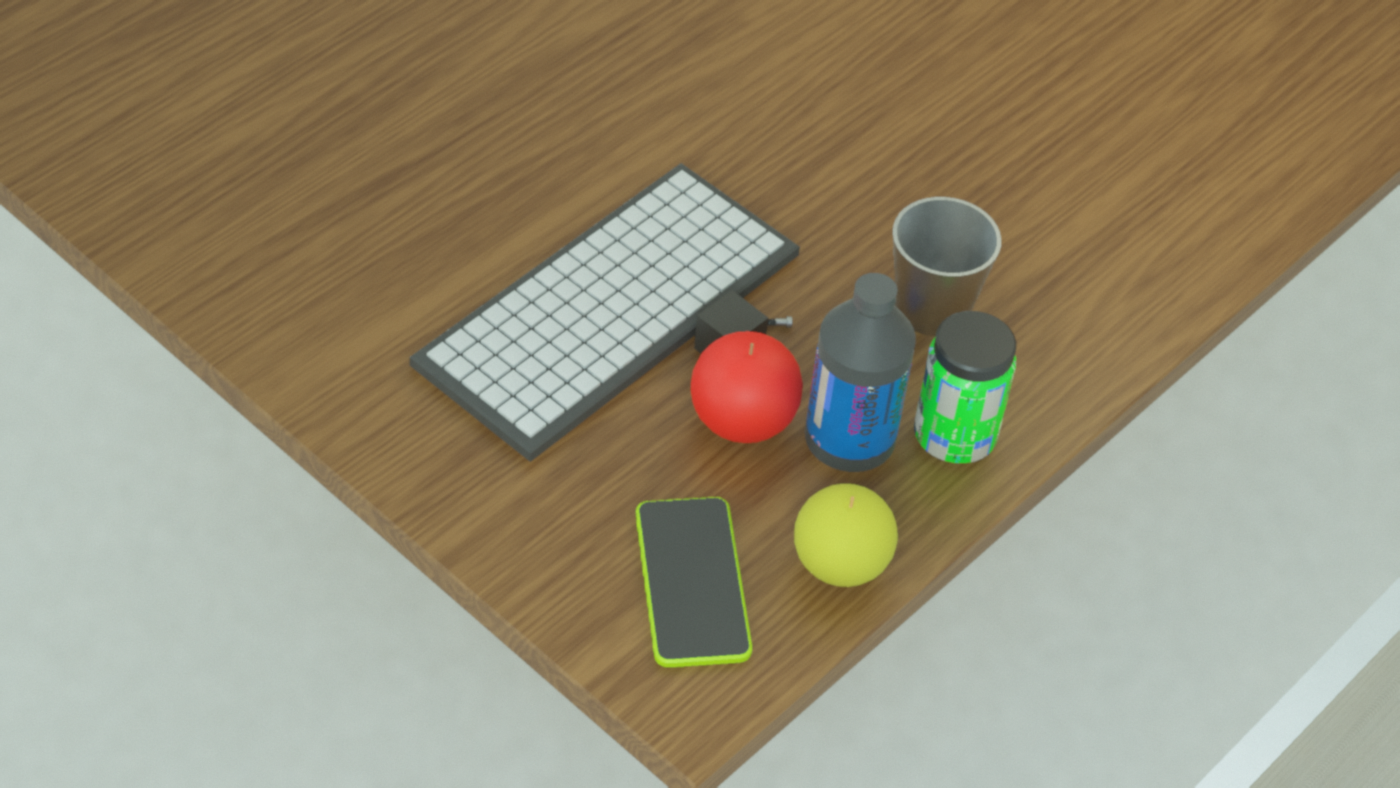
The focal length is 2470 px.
Can you tell how far the keyboard at x=601, y=310 is from the camera?
Options: 4.4 feet | 3.1 feet | 6.2 feet
6.2 feet
What depth would a depth sensor at the camera report for the phone at x=693, y=582?
Options: 5.7 feet | 9.4 feet
5.7 feet
How far away from the viewer does the bottle at x=860, y=378 sit?
Options: 5.8 feet | 3.5 feet | 15.2 feet | 9.4 feet
5.8 feet
So how far away from us is pixel x=960, y=58 in this picture?
Options: 7.0 feet | 11.5 feet
7.0 feet
Figure out whether pixel x=990, y=630 or the jar at x=965, y=387 is nearer the camera.
Options: pixel x=990, y=630 | the jar at x=965, y=387
the jar at x=965, y=387
For this image, is pixel x=1260, y=549 less than 20 feet away from the camera?
Options: No | Yes
Yes
What distance separates pixel x=924, y=442 from the camera?
Options: 6.0 feet | 3.0 feet | 12.1 feet
6.0 feet
Pixel x=264, y=510 and pixel x=749, y=245: which one is nearer to the camera?
Options: pixel x=264, y=510 | pixel x=749, y=245
pixel x=749, y=245
